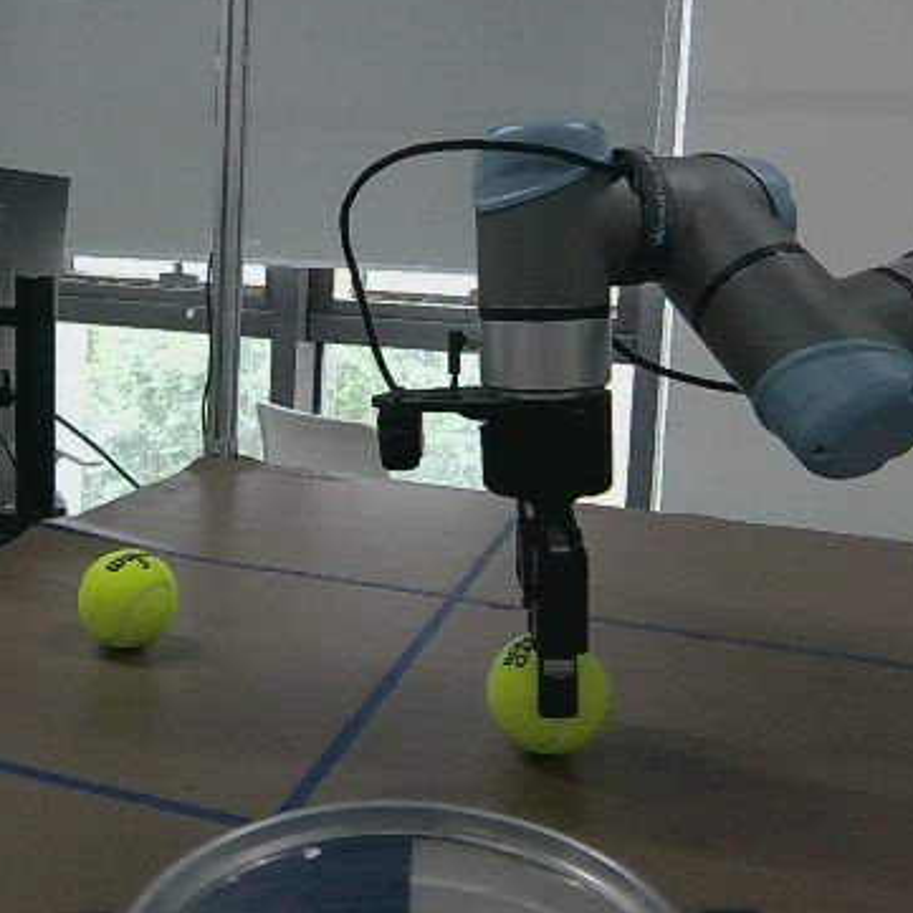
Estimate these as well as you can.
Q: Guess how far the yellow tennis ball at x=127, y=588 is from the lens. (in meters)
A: 0.794 meters.
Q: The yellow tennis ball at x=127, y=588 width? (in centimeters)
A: 6.5 centimeters or so.
